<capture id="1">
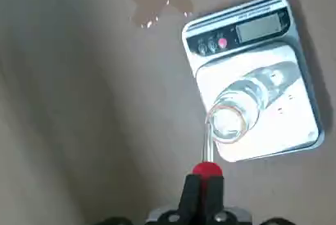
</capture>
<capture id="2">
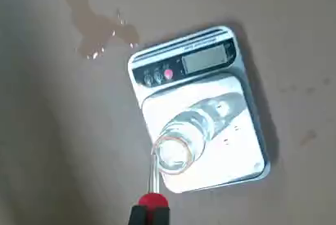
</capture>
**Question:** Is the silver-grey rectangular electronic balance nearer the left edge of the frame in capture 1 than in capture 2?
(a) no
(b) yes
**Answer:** a

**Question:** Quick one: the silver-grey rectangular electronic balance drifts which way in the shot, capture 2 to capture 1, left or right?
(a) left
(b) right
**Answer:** b

